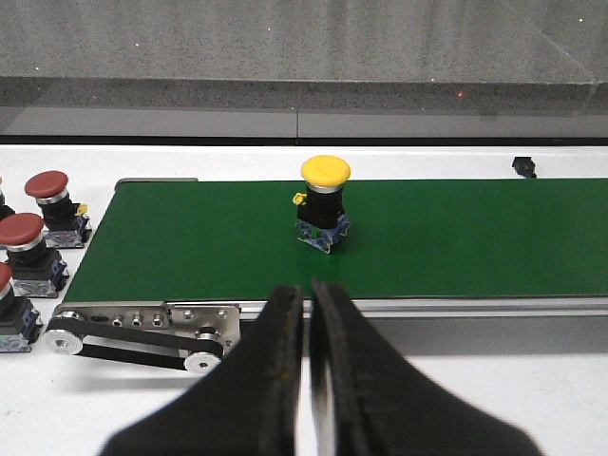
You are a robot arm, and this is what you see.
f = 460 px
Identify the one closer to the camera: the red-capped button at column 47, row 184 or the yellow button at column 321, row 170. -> The yellow button.
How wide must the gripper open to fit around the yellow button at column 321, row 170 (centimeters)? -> Approximately 3.6 cm.
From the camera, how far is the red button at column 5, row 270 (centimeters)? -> Approximately 35.4 cm.
